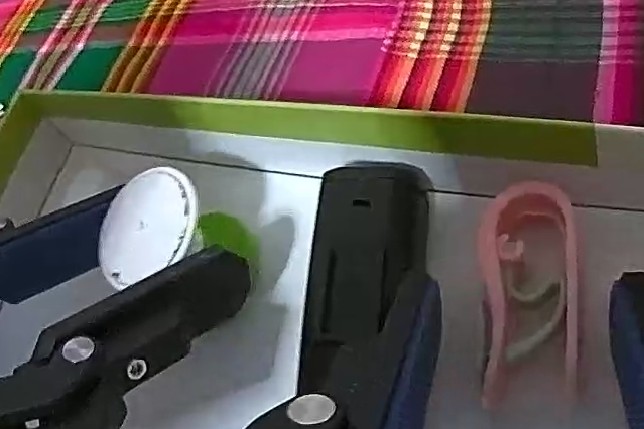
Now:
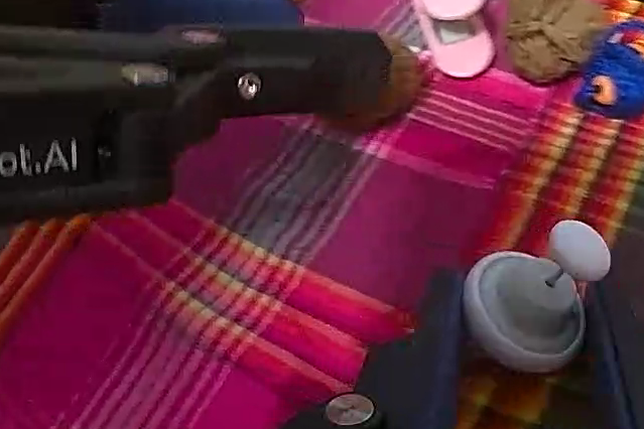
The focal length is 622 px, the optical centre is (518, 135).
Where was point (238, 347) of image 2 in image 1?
out of view
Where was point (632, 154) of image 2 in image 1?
out of view
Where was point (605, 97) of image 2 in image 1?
out of view
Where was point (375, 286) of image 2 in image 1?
out of view
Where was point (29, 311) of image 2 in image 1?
out of view
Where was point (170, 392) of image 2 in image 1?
out of view
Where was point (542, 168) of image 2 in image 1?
out of view
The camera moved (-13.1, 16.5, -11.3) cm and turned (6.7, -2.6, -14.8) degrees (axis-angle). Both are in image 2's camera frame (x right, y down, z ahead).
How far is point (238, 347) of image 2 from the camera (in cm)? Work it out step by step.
In image 1: out of view, so can't triangulate
Estimated depth ≈ 12.2 cm
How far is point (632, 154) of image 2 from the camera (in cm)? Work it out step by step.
In image 1: out of view, so can't triangulate
Estimated depth ≈ 15.5 cm
